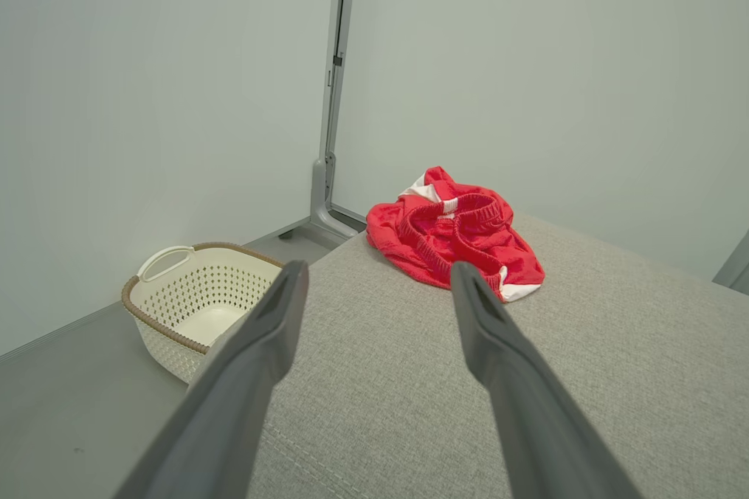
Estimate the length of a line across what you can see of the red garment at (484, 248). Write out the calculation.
Actual span ~ 19.0 cm
Edges: (385, 203), (544, 275)
Span in the image = sqrt((544 - 385)**2 + (275 - 203)**2) = 175 px
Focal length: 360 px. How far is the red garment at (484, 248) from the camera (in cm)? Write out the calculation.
Depth = focal length * actual span / span in the image = 360 * 19.0 / 175 = 39.1 cm
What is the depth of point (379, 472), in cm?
21.5
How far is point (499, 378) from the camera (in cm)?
7.4
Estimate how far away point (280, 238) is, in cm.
105.7
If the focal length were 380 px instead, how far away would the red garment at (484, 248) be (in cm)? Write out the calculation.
Depth = focal length * actual span / span in the image = 380 * 19.0 / 175 = 41.3 cm
